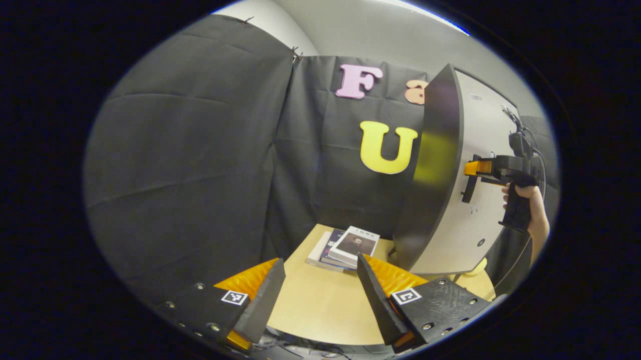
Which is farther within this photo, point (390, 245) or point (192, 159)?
point (390, 245)

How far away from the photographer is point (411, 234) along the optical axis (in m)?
0.50

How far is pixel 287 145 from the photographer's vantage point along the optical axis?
3.179ft

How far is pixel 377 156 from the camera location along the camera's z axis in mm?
852

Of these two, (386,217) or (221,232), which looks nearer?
(221,232)

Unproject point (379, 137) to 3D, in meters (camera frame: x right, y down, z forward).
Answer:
(0.351, -0.299, 0.840)

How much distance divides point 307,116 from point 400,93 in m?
0.65

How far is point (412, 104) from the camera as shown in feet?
2.53

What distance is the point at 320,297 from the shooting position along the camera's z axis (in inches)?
17.66

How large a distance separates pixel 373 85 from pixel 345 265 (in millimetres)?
1175

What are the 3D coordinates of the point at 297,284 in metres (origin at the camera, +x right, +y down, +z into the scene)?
(-0.083, 0.453, 0.503)

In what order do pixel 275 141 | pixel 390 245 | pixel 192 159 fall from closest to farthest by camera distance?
pixel 192 159 < pixel 390 245 < pixel 275 141

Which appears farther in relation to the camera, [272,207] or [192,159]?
[272,207]

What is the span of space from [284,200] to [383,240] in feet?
2.28

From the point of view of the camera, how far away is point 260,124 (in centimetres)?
82.8

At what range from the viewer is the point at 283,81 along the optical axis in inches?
34.15

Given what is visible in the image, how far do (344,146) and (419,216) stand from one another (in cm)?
61.4

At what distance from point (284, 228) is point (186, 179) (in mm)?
759

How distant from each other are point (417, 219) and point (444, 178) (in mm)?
209

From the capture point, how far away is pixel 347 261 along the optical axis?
1.856 feet

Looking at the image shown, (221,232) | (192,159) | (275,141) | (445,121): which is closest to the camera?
(445,121)

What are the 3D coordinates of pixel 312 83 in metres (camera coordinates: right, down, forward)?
(-0.046, -0.778, 0.906)

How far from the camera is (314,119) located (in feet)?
3.10
